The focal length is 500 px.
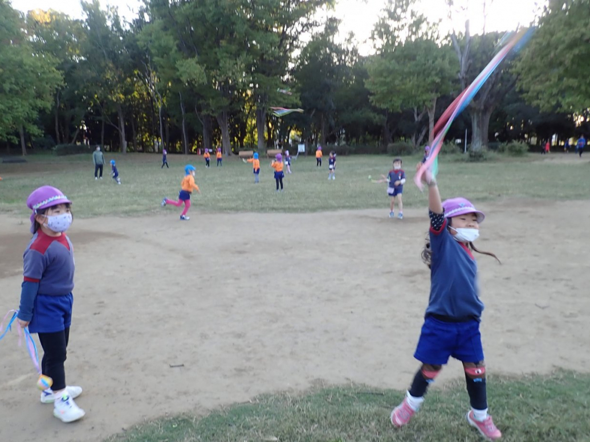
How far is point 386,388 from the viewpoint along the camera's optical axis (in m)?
4.31

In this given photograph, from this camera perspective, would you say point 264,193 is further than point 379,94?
No

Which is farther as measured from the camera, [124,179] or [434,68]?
[434,68]

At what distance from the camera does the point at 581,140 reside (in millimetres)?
44412

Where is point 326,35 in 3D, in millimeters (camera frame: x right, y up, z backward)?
(3050, 18053, -48234)

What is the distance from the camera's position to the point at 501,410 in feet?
12.4

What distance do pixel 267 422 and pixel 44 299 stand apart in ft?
6.39

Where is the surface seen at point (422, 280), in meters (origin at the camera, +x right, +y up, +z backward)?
(1.92, -0.90, -7.46)

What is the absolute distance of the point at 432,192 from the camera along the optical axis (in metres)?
3.40

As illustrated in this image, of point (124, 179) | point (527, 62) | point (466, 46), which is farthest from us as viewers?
point (466, 46)

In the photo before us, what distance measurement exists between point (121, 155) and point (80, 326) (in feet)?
154

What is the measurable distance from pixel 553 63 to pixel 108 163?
3457 centimetres

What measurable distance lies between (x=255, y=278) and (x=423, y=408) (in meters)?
4.29

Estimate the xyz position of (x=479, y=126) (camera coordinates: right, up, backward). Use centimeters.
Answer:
(1570, 805, -4224)

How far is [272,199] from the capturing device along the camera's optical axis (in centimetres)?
1721

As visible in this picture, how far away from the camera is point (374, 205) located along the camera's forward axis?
15.3 m

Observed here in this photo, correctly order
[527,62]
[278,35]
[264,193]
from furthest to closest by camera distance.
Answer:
1. [278,35]
2. [527,62]
3. [264,193]

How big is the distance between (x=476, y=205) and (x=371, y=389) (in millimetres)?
11961

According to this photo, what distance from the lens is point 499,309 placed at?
617cm

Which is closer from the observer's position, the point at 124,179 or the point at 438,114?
the point at 124,179

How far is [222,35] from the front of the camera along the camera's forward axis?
4340cm

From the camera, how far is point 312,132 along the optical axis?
61.4 meters

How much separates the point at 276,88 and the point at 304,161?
7437 mm
